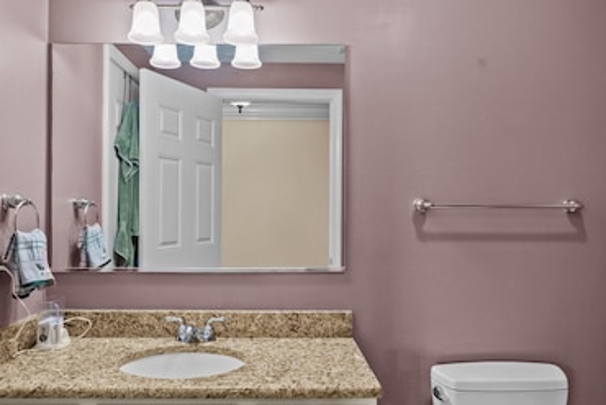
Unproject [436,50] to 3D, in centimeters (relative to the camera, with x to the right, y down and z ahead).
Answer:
(48, -55, 217)

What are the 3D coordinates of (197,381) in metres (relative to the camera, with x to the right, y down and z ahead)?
(-0.29, 0.49, 1.61)

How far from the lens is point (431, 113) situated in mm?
2158

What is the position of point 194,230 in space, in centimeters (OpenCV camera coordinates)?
(-39, 10, 212)

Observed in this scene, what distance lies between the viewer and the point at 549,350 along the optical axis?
7.08 ft

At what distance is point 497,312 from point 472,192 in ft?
1.45

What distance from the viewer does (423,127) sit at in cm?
216

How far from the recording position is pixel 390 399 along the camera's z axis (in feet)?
6.97

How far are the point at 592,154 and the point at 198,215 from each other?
144 cm

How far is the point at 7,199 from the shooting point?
1.78 metres

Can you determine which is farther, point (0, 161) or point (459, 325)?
point (459, 325)

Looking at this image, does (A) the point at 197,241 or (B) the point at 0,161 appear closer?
(B) the point at 0,161

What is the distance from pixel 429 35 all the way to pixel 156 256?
1.27 meters

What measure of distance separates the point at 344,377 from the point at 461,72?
3.86 ft

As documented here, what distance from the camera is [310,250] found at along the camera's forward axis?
214 centimetres

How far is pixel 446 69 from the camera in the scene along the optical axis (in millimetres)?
2165

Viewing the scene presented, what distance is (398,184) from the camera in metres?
2.16

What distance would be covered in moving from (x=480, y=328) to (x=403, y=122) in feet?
2.61

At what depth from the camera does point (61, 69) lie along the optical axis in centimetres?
210

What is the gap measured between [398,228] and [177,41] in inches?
40.2

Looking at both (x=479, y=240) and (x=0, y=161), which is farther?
(x=479, y=240)
